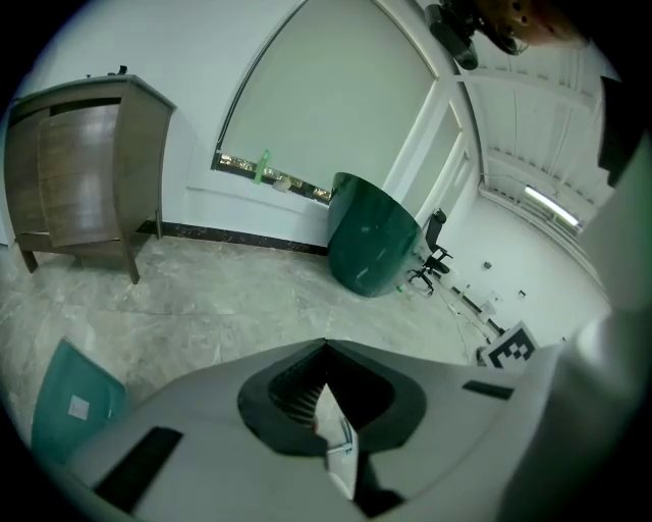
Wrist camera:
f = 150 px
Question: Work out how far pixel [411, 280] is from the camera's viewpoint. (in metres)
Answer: 2.00

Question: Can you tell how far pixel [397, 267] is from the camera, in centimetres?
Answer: 94

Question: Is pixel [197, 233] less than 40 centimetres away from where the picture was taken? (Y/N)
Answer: N

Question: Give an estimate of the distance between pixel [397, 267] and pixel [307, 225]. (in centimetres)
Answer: 75

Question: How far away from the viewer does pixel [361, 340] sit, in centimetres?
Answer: 75

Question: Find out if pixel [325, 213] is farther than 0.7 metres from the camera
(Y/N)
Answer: Y

